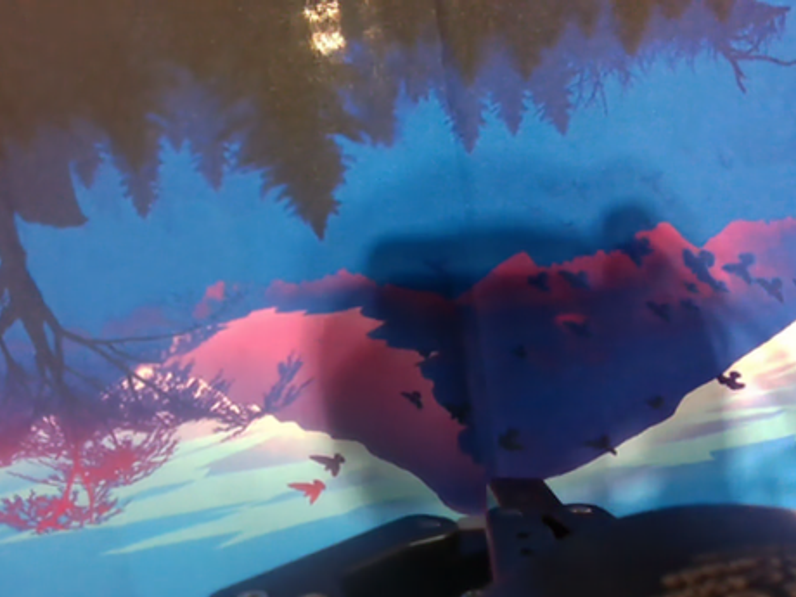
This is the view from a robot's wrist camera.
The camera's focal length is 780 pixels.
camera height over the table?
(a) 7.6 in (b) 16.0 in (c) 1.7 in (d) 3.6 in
b

